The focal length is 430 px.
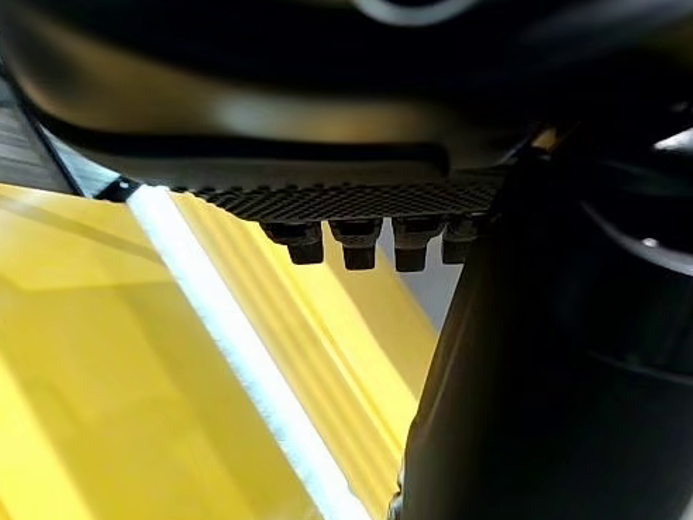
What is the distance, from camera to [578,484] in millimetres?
66

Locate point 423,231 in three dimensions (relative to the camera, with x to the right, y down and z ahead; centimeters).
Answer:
(2.3, -0.8, 12.5)

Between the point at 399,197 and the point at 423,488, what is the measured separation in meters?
0.060

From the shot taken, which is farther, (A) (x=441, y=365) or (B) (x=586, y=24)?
(A) (x=441, y=365)

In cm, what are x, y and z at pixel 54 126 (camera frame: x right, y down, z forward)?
(-4.4, -2.0, 6.9)

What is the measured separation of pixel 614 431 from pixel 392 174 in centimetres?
5.3

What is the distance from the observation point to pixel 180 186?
78 mm

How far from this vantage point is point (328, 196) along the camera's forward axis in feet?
0.279

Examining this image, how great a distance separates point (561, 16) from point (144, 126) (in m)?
0.059

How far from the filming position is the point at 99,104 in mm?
63

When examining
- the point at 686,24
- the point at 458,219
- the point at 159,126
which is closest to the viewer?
the point at 686,24

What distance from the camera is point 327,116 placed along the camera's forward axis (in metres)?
0.062

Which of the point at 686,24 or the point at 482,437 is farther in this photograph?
the point at 482,437

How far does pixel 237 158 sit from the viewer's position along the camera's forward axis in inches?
2.71

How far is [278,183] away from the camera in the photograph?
79 millimetres

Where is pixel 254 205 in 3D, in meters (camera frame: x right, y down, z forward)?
(-0.019, -0.012, 0.092)

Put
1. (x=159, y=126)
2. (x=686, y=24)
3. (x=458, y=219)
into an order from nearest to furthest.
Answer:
1. (x=686, y=24)
2. (x=159, y=126)
3. (x=458, y=219)

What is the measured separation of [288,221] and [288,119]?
45mm

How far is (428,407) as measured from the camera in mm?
89

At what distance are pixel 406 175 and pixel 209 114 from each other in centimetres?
3.2

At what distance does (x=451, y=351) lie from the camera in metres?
0.081
